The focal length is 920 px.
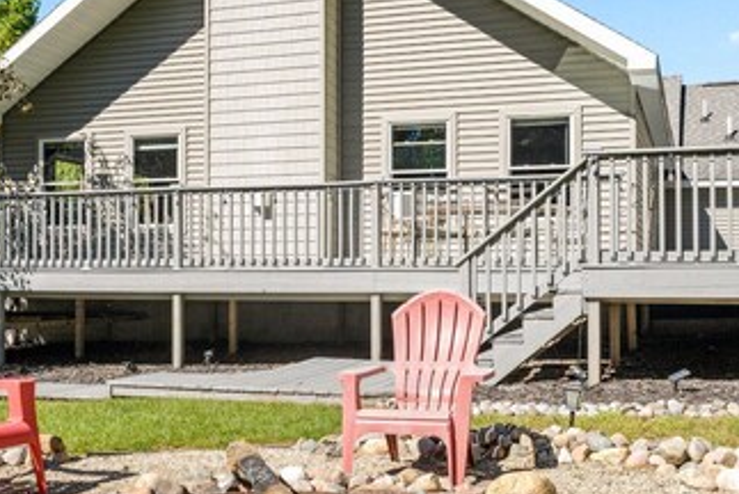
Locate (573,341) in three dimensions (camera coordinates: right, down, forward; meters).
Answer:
(2.59, 1.21, 11.77)

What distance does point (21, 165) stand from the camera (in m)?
14.8

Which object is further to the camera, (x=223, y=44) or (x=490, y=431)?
(x=223, y=44)

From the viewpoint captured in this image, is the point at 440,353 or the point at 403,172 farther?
the point at 403,172

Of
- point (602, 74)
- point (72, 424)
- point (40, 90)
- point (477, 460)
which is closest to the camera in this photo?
point (477, 460)

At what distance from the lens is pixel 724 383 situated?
8.58 metres

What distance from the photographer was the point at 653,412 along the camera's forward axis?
298 inches

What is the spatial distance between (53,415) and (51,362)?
501 cm

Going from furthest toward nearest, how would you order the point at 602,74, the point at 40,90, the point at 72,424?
the point at 40,90 > the point at 602,74 > the point at 72,424

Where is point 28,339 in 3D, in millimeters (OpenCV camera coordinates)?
(-5585, 1518, 14992)

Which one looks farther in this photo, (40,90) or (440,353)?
(40,90)

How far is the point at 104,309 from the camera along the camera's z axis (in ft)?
48.2

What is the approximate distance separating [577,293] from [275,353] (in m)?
5.24

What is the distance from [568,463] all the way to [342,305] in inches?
301

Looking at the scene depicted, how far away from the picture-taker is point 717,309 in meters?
13.5

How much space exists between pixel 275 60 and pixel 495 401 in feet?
22.4

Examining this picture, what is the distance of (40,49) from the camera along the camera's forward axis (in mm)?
13795

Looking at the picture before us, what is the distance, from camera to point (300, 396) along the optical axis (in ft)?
27.5

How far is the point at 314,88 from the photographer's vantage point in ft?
42.4

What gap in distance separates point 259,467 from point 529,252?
708 centimetres

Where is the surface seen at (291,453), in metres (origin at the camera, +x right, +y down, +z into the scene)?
(-0.54, 1.43, 6.34)

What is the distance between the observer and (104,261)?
11.9 m

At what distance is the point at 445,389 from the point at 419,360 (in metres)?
0.27
